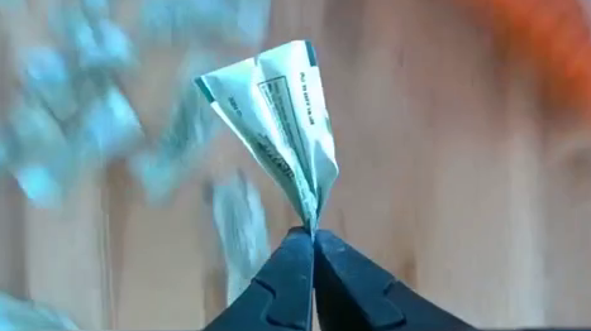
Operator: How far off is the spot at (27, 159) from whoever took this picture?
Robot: Close to 0.188 meters.
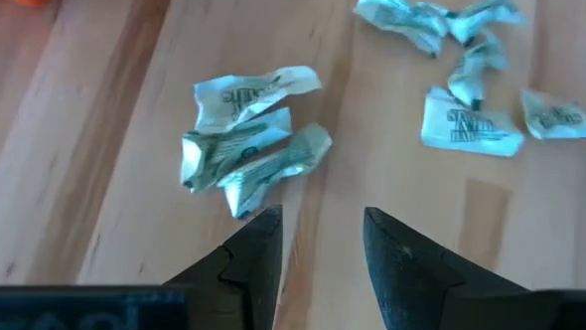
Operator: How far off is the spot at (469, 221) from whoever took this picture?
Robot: Close to 0.175 meters.
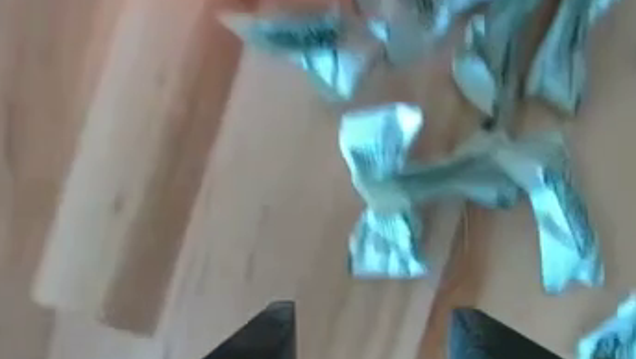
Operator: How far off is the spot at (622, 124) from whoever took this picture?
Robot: Close to 0.203 meters.
